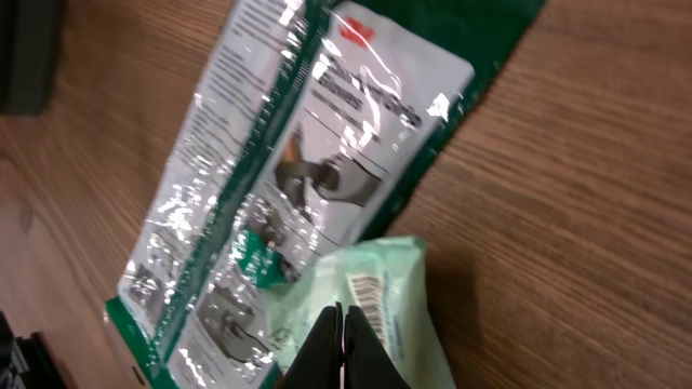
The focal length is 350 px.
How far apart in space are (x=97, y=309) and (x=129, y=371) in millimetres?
65

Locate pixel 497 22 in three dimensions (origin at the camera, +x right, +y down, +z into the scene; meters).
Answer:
(0.055, -0.061, 0.123)

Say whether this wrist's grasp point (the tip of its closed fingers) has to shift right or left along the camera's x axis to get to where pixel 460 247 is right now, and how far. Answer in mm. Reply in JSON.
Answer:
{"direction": "right", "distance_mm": 45}

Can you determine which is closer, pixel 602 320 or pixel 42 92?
pixel 602 320

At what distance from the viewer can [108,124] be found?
0.930 ft

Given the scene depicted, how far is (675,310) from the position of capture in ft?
0.326

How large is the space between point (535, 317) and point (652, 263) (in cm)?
3.7

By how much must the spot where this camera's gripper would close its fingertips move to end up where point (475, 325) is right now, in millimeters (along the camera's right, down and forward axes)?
(50, 14, 35)

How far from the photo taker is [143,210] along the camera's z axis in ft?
0.840

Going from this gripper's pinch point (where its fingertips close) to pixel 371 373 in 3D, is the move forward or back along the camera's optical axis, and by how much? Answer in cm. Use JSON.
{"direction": "back", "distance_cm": 3.5}

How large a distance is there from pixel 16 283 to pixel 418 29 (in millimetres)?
539

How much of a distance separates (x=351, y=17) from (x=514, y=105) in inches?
3.09

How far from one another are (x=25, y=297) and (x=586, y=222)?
0.550 meters

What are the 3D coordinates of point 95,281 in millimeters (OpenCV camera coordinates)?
(-215, 77, 303)

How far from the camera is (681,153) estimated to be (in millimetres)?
98

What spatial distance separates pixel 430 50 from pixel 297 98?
0.062 m

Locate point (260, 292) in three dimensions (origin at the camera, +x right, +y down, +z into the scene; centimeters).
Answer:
(-4.0, 4.9, 17.2)

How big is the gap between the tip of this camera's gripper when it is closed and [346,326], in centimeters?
1.5

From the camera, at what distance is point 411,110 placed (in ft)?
0.462

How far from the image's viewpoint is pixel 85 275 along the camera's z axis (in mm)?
314

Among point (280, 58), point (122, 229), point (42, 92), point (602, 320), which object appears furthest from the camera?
point (42, 92)

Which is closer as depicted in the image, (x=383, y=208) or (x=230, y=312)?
(x=383, y=208)

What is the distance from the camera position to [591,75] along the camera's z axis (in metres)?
0.109

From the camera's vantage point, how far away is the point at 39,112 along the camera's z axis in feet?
1.189

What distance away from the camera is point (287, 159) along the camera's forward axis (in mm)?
165

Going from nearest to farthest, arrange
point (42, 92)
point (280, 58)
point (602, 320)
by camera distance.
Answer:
point (602, 320) → point (280, 58) → point (42, 92)

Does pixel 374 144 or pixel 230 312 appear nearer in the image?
pixel 374 144
